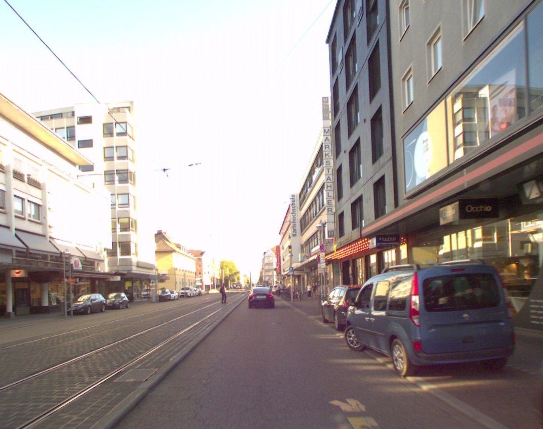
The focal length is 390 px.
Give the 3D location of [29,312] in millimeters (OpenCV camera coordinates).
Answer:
(-19676, 7765, 30169)

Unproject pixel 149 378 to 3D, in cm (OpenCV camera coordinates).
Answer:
(-195, 259, 586)

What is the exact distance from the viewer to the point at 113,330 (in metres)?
13.8

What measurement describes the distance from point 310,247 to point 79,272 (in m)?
26.7

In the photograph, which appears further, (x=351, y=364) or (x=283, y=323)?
(x=283, y=323)

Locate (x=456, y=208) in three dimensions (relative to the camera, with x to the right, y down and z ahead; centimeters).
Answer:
(461, -8, 1026)

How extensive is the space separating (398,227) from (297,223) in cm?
4068

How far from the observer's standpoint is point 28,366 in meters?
7.18

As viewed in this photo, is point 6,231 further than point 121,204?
No

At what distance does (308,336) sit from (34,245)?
79.6ft

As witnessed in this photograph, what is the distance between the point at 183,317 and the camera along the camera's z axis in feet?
61.4

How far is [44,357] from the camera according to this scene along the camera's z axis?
825 centimetres

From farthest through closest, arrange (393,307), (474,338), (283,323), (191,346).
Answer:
1. (283,323)
2. (191,346)
3. (393,307)
4. (474,338)

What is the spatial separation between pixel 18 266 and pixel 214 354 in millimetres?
20810

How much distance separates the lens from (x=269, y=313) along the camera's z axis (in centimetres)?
2061

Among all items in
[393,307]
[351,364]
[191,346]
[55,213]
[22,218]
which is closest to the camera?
[393,307]

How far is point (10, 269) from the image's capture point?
82.3 feet

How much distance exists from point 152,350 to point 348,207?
20506mm

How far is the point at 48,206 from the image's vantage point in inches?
1254

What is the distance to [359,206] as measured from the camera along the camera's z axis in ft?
83.1

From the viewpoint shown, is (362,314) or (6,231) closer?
(362,314)

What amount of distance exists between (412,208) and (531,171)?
158 inches

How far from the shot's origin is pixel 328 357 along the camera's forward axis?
26.1ft
